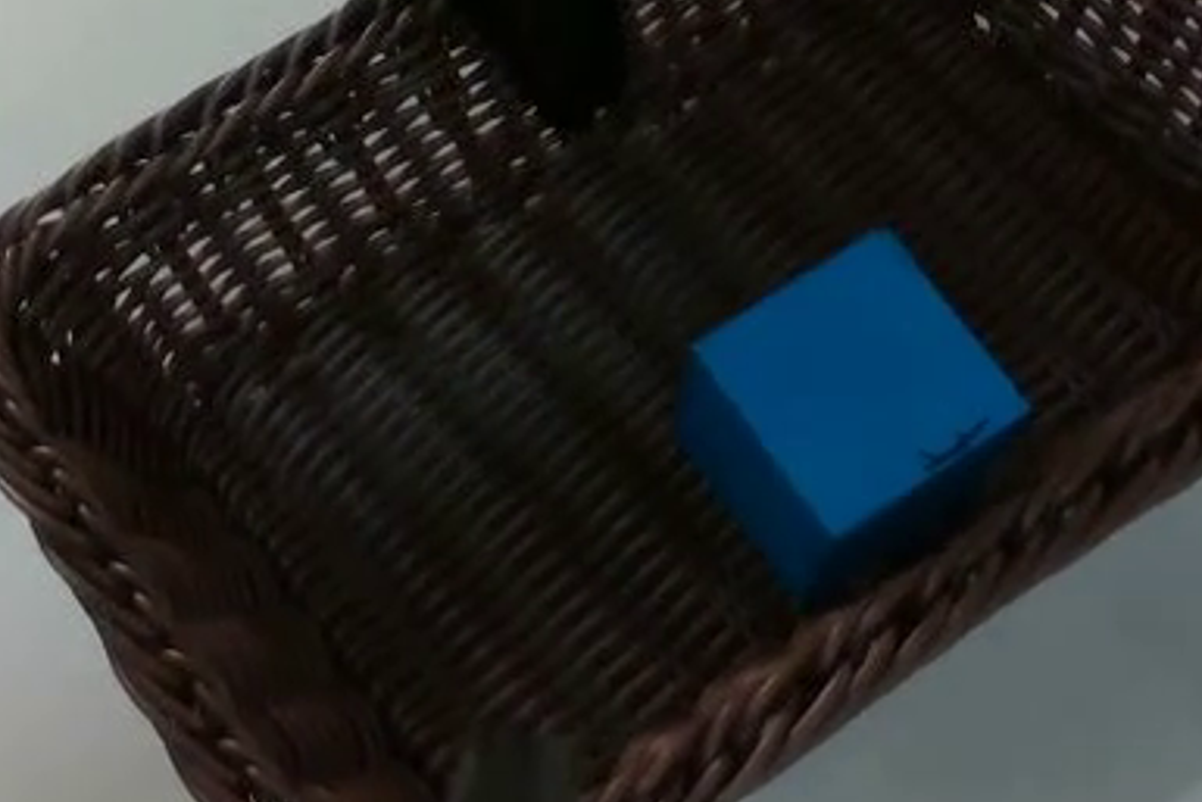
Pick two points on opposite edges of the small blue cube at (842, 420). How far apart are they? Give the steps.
Actual size ≈ 6.5 cm
Edges: (728, 506), (966, 328)
Size in the image = √((966 - 728)² + (506 - 328)²) = 297 px
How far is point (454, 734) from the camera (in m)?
0.41
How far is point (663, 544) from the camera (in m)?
0.42
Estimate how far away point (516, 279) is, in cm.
45.9
